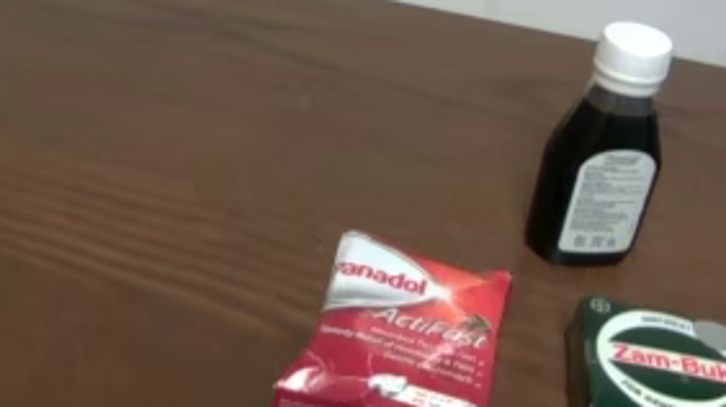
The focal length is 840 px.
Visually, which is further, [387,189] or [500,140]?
[500,140]

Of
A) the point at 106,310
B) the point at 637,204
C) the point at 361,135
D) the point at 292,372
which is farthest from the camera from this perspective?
the point at 361,135

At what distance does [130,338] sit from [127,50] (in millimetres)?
248

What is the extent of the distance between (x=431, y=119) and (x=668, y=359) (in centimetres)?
21.6

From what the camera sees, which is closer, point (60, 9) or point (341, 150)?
point (341, 150)

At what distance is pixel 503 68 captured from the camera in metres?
0.552

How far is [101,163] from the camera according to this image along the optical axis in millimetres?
421

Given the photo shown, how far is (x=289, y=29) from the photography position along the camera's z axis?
56.8 centimetres

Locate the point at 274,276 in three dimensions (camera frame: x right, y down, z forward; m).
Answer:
(-0.038, 0.031, 0.367)

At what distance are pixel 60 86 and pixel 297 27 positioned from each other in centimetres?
16.7

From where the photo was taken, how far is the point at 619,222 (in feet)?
1.226

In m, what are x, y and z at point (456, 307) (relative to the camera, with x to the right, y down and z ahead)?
(0.034, 0.037, 0.308)

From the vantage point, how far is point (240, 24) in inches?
22.21

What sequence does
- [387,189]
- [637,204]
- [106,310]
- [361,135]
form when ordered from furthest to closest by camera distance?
[361,135] > [387,189] > [637,204] > [106,310]

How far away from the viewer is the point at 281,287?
361 millimetres

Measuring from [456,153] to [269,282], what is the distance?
147 millimetres

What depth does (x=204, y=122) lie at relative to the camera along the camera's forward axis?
1.517 feet

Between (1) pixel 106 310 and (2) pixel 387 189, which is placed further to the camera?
(2) pixel 387 189

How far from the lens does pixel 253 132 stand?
45.7cm

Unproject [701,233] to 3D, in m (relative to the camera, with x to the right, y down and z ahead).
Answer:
(0.171, 0.014, 0.423)

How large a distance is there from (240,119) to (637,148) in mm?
218

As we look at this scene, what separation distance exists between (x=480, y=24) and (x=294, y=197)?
25.7 cm

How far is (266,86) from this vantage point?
0.501m
